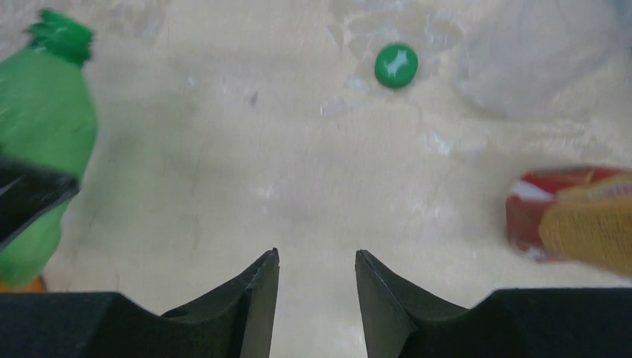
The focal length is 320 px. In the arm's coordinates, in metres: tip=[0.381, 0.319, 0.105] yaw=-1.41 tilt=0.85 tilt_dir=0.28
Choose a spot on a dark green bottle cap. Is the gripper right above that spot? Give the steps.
Dark green bottle cap: pixel (396, 61)
Spot straight below the gripper: (333, 246)
Error right in the picture ≈ 0.046 m
Error up in the picture ≈ 0.127 m
Picture right, in the arm's axes = (cos(yaw), sin(yaw)) = (cos(-1.41), sin(-1.41)) = (0.160, -0.987)
Picture up, in the arm's axes = (-sin(yaw), cos(yaw)) = (0.987, 0.160)
Move = error right × picture right + error up × picture up = 0.046 × (0.160, -0.987) + 0.127 × (0.987, 0.160) = (0.133, -0.025) m
Goal = tip + move = (0.381, 0.319) + (0.133, -0.025) = (0.514, 0.294) m
Length of the move = √(0.133² + (-0.025)²) = 0.135 m
Lined up (within 0.02 m)? 0.135 ≥ 0.02, so no
